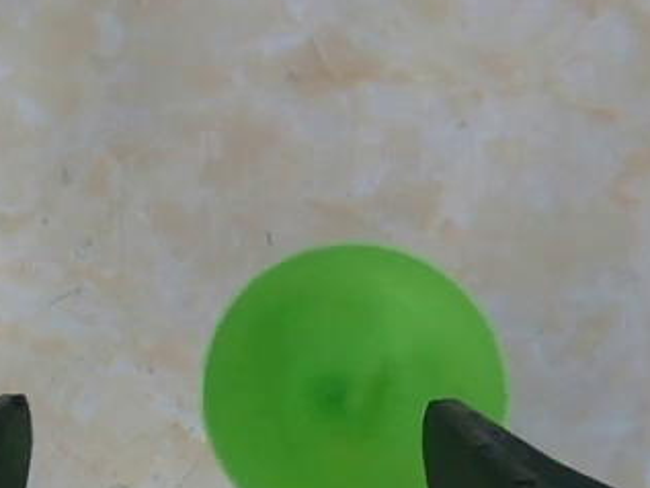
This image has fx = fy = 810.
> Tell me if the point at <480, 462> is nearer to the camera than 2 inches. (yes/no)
no
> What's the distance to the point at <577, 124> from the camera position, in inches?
about 16.2 inches
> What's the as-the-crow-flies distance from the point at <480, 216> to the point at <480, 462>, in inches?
about 11.5 inches
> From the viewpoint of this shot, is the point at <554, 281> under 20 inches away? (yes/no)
yes
